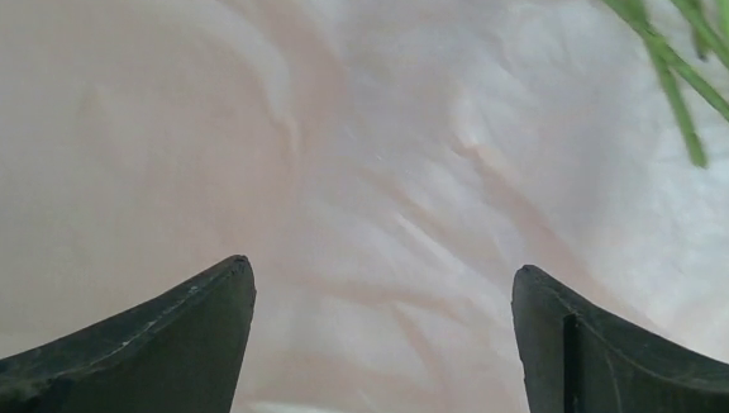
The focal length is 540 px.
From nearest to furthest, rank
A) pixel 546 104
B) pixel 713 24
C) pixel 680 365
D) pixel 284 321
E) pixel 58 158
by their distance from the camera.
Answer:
1. pixel 680 365
2. pixel 713 24
3. pixel 546 104
4. pixel 284 321
5. pixel 58 158

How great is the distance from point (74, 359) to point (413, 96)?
22.0 cm

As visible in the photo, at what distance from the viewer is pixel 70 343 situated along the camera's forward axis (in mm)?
91

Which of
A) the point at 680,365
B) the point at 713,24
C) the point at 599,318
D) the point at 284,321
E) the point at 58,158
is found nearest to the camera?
the point at 680,365

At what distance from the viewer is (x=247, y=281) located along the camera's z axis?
14.8 centimetres

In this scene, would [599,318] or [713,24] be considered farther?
[713,24]

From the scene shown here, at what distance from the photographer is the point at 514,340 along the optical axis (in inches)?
11.32

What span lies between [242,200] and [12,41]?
202 mm

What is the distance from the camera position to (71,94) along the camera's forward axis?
14.65 inches

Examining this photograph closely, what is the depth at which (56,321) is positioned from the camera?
1.423 feet

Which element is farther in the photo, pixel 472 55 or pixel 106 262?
pixel 106 262

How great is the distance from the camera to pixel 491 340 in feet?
0.961

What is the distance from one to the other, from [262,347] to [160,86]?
17.6 cm

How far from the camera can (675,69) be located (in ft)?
0.734

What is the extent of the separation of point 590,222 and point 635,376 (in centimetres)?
20.3

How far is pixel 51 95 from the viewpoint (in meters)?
0.380

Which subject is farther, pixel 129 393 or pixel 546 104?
pixel 546 104

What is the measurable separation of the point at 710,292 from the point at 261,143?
247 millimetres

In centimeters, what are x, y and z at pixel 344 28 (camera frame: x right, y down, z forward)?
(-1.0, -9.2, 28.3)

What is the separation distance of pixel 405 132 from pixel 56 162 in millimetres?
263

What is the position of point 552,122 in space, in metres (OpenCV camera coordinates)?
(0.089, -0.040, 0.252)

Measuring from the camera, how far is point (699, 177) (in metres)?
0.232

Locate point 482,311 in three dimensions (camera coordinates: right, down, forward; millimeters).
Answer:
(65, 57, 291)
